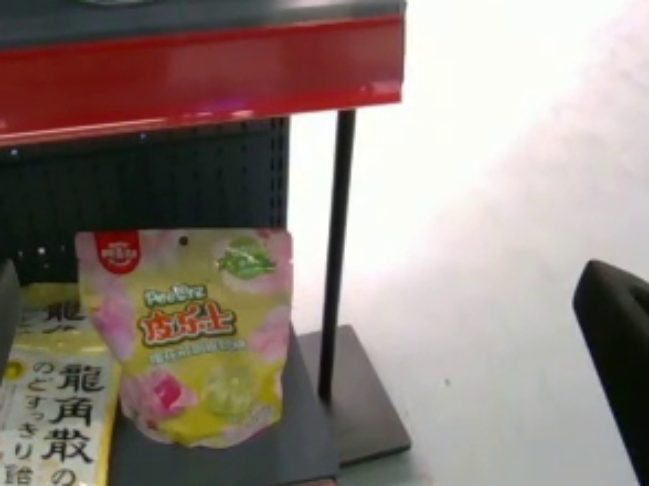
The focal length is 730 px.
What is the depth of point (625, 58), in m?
2.243
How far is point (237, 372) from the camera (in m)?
0.618
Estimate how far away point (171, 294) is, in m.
0.581
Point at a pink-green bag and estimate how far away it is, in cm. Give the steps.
Position in the image: (193, 334)
Edges: (102, 337), (290, 337)
Size in pixels = 290 - 102 = 188 px
Real size ~ 15.5 cm
Depth = focal length * real size / size in pixels = 730 * 15.5 / 188 = 60.2 cm
